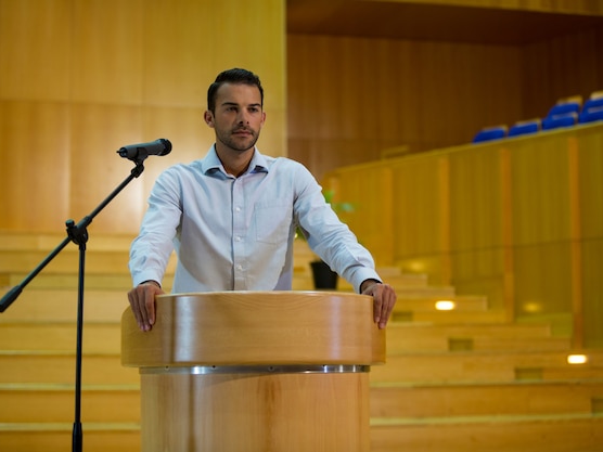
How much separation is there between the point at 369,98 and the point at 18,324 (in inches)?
255

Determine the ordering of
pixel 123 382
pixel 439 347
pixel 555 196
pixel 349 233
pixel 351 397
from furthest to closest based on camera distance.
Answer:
1. pixel 555 196
2. pixel 439 347
3. pixel 123 382
4. pixel 349 233
5. pixel 351 397

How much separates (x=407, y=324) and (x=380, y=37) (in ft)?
19.1

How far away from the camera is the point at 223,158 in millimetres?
2371

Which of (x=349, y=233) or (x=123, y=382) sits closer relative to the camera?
(x=349, y=233)

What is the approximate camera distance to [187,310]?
6.10 ft

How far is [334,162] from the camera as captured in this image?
10.5 metres

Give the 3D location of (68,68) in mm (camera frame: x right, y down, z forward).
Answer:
(-1750, -1183, 7519)

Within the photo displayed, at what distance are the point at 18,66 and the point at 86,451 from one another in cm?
402

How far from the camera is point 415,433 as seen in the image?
4.55 meters

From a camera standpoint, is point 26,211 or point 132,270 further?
point 26,211

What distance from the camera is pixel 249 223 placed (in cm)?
234

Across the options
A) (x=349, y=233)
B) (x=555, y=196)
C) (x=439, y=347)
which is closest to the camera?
(x=349, y=233)

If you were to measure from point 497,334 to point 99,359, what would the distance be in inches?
101

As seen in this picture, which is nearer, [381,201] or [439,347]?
[439,347]

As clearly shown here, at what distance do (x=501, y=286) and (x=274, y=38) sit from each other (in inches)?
103

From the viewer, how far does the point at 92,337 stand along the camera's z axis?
499cm

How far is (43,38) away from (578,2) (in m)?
5.34

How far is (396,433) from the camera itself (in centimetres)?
453

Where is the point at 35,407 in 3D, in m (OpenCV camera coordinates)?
(-1.20, 0.82, 4.51)

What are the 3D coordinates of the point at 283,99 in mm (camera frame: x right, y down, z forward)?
(-140, -992, 7813)

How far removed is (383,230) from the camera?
8.08 meters

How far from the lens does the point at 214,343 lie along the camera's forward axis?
1833mm
